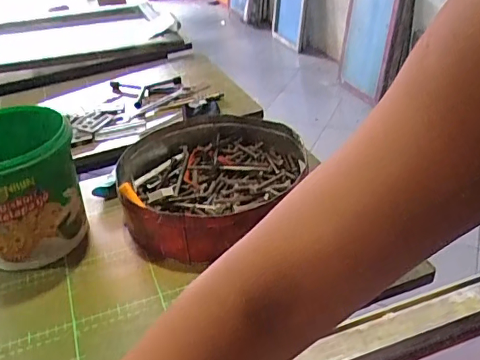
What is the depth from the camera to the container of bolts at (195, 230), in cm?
71.4
